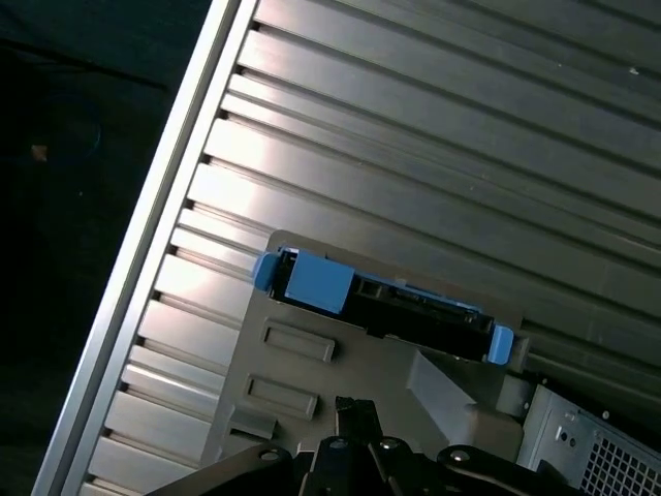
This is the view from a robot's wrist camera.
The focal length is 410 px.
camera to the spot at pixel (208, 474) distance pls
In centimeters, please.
9.4

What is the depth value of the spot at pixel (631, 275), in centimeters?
34.2

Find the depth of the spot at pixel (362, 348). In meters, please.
0.330

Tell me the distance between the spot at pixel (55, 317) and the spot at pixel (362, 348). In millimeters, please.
1161

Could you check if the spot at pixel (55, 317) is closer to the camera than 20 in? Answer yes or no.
No

